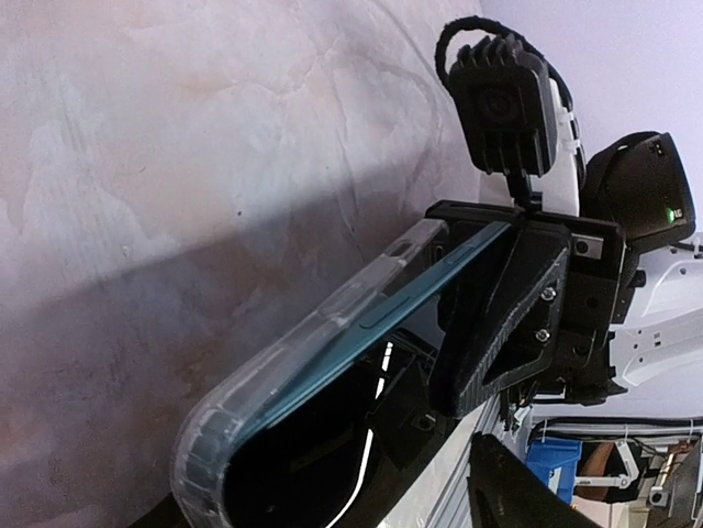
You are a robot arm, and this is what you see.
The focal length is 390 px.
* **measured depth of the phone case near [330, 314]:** 0.092 m
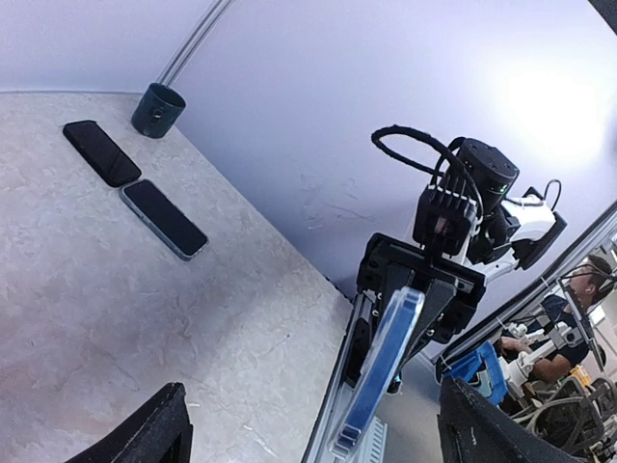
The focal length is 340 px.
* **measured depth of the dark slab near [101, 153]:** 0.461 m
